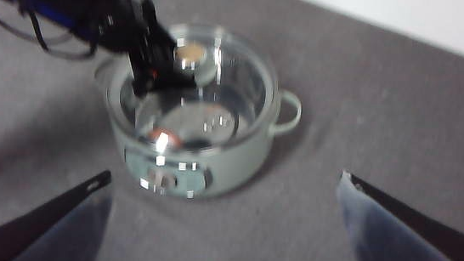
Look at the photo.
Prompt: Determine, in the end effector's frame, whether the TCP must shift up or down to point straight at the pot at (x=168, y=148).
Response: Shift down.

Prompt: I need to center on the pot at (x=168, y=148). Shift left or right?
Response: From what I can see, left.

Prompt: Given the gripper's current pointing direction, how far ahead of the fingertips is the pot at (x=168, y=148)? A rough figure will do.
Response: Approximately 30 centimetres.

